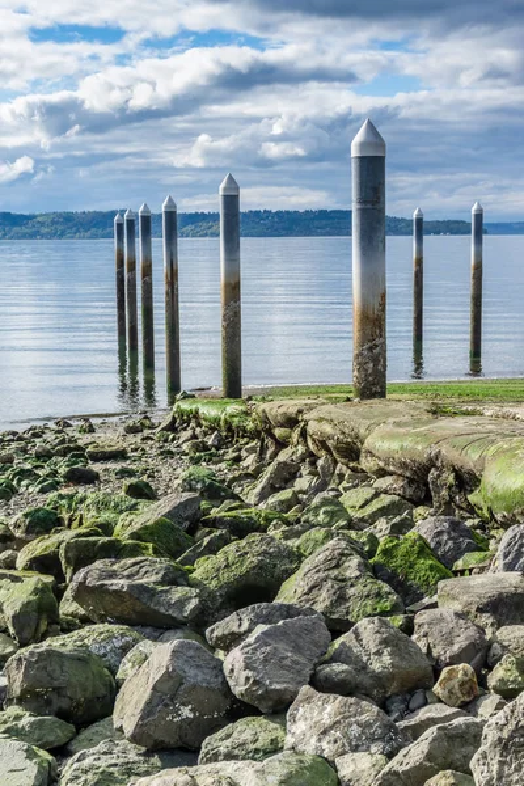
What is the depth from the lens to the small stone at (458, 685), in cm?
546.5
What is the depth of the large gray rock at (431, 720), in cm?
517.2
